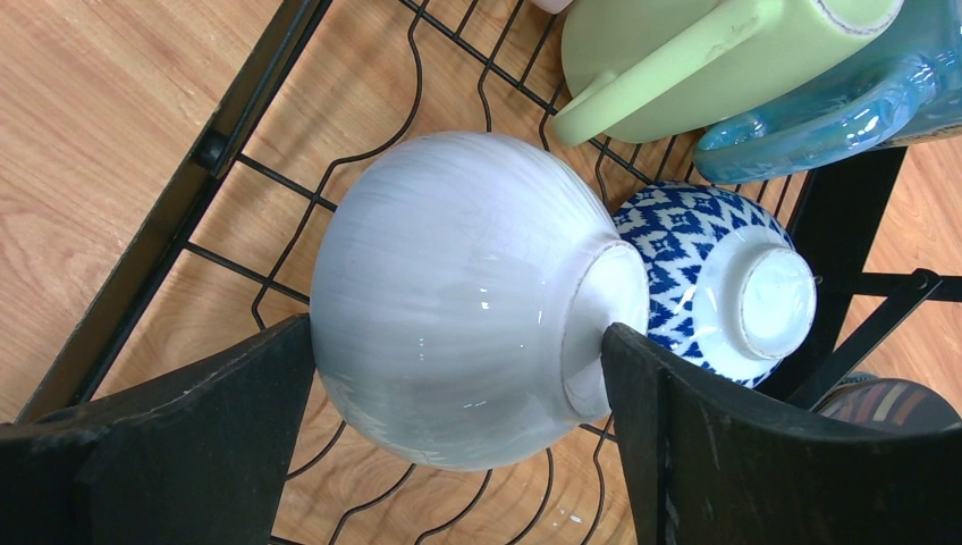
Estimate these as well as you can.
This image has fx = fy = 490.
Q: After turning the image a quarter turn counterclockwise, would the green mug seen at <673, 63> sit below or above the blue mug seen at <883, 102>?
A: Below
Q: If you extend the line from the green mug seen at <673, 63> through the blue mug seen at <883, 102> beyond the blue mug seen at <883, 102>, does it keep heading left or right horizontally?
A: Right
